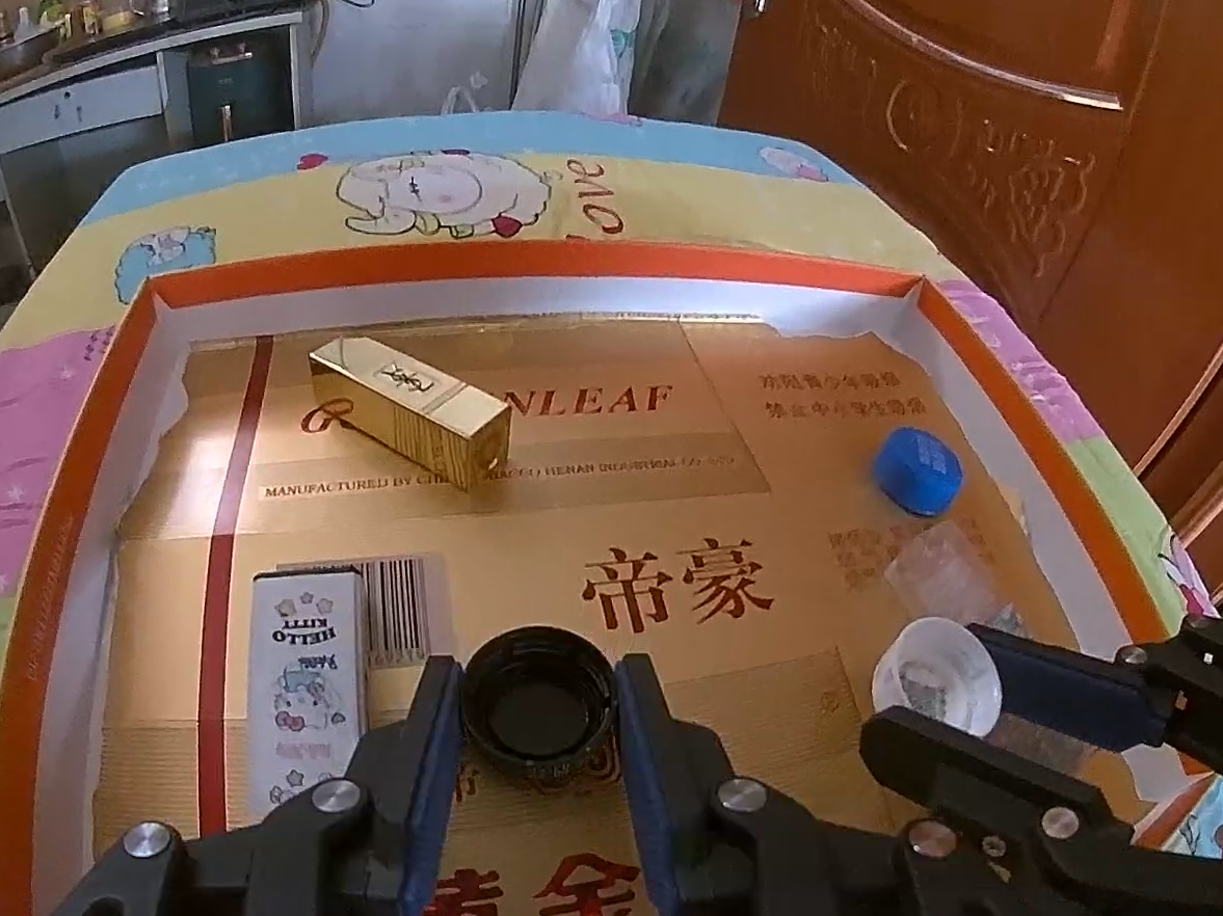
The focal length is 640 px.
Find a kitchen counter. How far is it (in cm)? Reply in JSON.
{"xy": [100, 86], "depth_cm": 94.6}
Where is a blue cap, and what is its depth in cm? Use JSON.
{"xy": [916, 473], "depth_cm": 17.1}
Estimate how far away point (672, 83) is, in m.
1.269
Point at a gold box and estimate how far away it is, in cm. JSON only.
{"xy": [406, 410], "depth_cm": 15.8}
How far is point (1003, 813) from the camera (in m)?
0.077
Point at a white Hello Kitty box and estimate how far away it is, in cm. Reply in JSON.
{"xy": [306, 685], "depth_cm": 11.6}
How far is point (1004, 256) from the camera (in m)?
0.479
